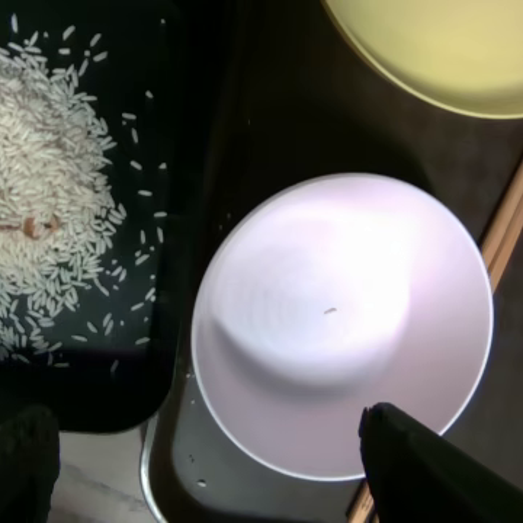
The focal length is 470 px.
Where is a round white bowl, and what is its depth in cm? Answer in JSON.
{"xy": [343, 310], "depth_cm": 22.4}
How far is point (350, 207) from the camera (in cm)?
19.8
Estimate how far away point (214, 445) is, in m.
0.23
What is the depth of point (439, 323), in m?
0.20
